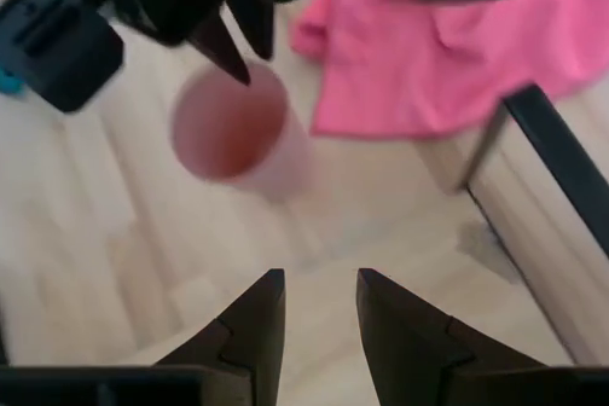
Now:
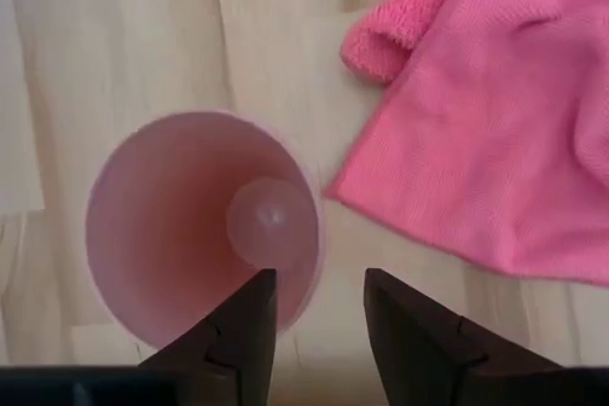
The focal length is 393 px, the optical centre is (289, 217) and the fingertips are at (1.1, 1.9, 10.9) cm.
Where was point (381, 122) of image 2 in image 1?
[330, 77]
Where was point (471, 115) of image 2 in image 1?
[379, 51]
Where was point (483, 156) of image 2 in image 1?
[397, 69]
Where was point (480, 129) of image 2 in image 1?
[387, 55]
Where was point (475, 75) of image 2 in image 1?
[370, 27]
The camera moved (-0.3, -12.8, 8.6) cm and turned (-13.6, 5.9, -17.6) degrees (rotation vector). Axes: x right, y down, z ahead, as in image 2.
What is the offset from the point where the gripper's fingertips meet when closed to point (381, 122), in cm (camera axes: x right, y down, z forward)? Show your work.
In image 1: (330, 77)
Lens distortion: small
Corrected for the turn = (330, 77) rotated by (13.6, -5.9, 17.6) degrees = (352, -20)
Parallax in y = -20 − 122 = -142 px
Pixels from centre = -20 − 217 = -237 px
Depth = (focal length × move down − pixels from centre × move ahead) ÷ parallax = (393 × (-12.8) − (-237) × 8.6) ÷ (-142) = (-5030.4 − (-2038.2)) ÷ (-142) = -2992.2 ÷ (-142) = 21.1 cm
Right of the camera = (x − centre x) × depth ÷ focal length = (381 − 289) × 21.1 ÷ 393 = 4.9 cm
Down from the camera = (y − centre y) × depth ÷ focal length = (122 − 217) × 21.1 ÷ 393 = -5.1 cm
Offset = (right, down, depth) − fingertips = (4.9, -5.1, 21.1) − (1.1, 1.9, 10.9) = (3.8, -7.0, 10.2) cm
Is that point where the fingertips would close? no
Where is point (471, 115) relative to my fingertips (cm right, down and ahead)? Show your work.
In image 1: (379, 51)
Lens distortion: small
Corrected for the turn = (379, 51) rotated by (13.6, -5.9, 17.6) degrees = (412, -31)
Parallax in y = -31 − 115 = -146 px
Pixels from centre = -31 − 217 = -248 px
Depth = (focal length × move down − pixels from centre × move ahead) ÷ parallax = (393 × (-12.8) − (-248) × 8.6) ÷ (-146) = (-5030.4 − (-2132.8)) ÷ (-146) = -2897.6 ÷ (-146) = 19.8 cm
Right of the camera = (x − centre x) × depth ÷ focal length = (471 − 289) × 19.8 ÷ 393 = 9.2 cm
Down from the camera = (y − centre y) × depth ÷ focal length = (115 − 217) × 19.8 ÷ 393 = -5.1 cm
Offset = (right, down, depth) − fingertips = (9.2, -5.1, 19.8) − (1.1, 1.9, 10.9) = (8.1, -7.0, 8.9) cm
Is that point where the fingertips would close? no
